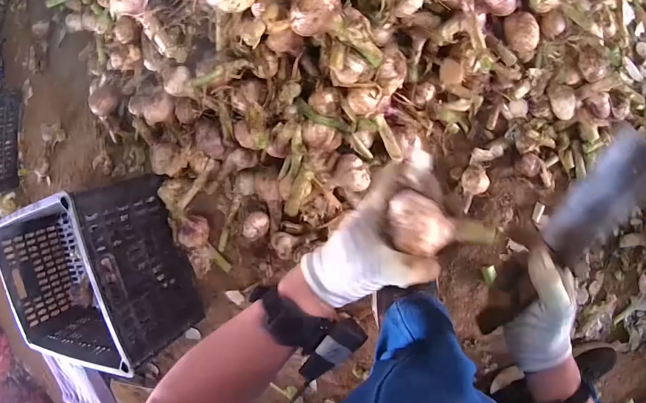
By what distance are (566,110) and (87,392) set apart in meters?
1.02

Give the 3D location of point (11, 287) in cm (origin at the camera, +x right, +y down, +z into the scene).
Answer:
(-67.1, 19.0, 49.8)

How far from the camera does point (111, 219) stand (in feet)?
1.45

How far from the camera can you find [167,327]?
0.51 meters

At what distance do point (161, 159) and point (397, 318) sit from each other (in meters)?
0.43

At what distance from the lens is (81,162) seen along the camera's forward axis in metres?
0.65

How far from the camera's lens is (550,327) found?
0.757ft

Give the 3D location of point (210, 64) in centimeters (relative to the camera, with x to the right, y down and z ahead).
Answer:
(-14.2, -17.6, 39.8)

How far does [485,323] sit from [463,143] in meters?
0.27

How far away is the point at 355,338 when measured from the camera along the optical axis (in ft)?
0.96

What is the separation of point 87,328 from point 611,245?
1.04 m

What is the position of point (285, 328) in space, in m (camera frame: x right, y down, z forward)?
(-0.032, 0.111, 0.287)

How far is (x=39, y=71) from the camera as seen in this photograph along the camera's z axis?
61.2cm

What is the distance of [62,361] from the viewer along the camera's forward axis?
541mm

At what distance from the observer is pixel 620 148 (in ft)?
0.63

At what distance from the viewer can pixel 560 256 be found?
9.90 inches
